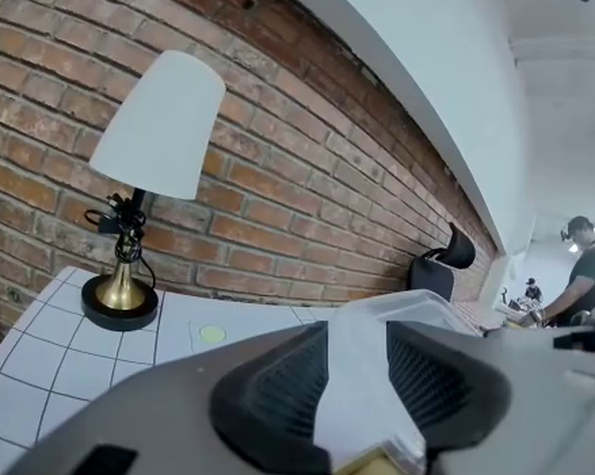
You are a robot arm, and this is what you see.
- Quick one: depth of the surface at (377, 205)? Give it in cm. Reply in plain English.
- From where the picture was taken, the surface at (377, 205) is about 63.3 cm away.
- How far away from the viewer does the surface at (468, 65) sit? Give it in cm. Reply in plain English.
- The surface at (468, 65) appears at a camera distance of 45.0 cm.
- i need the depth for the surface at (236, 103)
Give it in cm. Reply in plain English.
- The camera is separated from the surface at (236, 103) by 38.5 cm.
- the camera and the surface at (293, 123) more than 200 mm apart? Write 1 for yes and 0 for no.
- 1
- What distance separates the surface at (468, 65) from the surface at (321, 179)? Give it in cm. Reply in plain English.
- The vector from the surface at (468, 65) to the surface at (321, 179) has a length of 76.9 cm.
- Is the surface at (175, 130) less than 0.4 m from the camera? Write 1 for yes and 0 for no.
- 1
